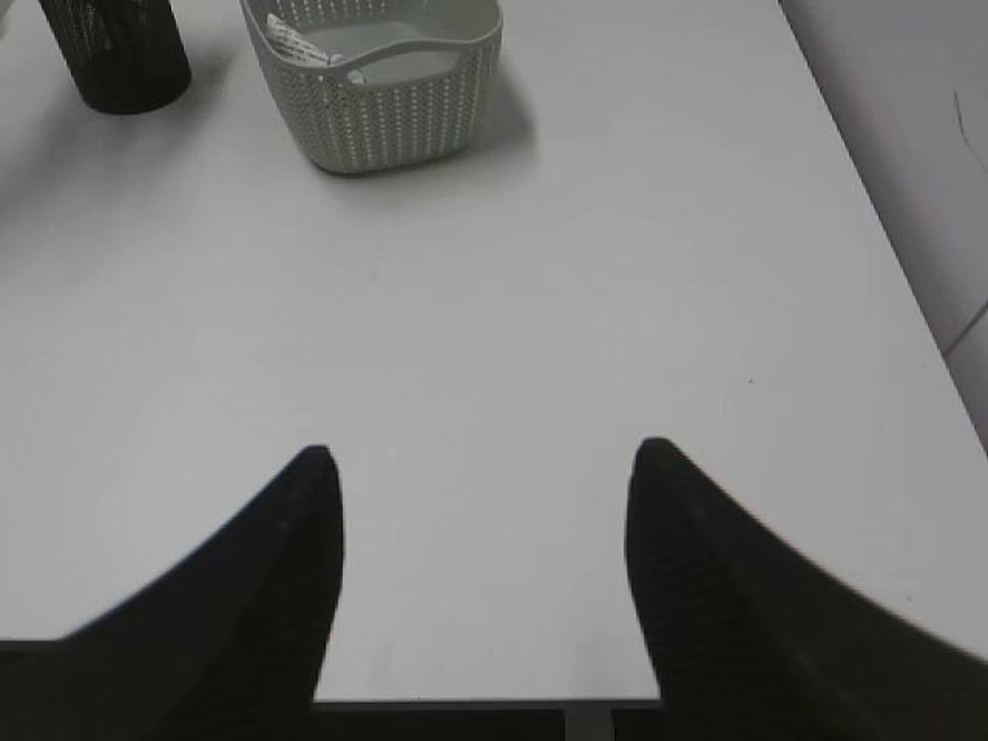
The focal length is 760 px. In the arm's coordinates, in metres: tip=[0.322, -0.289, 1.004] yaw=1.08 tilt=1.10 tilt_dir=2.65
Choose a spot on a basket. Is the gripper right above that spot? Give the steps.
Basket: at (399, 104)
Where the gripper would land: below the picture
Gap right in the picture ≈ -0.048 m
Gap up in the picture ≈ 0.335 m
Picture right, in the arm's axes = (cos(yaw), sin(yaw)) = (cos(1.08), sin(1.08)) = (0.471, 0.882)
Picture up, in the arm's axes = (-sin(yaw), cos(yaw)) = (-0.882, 0.471)
Move = gap right × picture right + gap up × picture up = -0.048 × (0.471, 0.882) + 0.335 × (-0.882, 0.471) = (-0.318, 0.115) m
Target = tip + move = (0.322, -0.289) + (-0.318, 0.115) = (0.004, -0.174) m
Length of the move = √((-0.318)² + 0.115²) = 0.338 m
Lined up (within 0.02 m)? 0.338 ≥ 0.02, so no
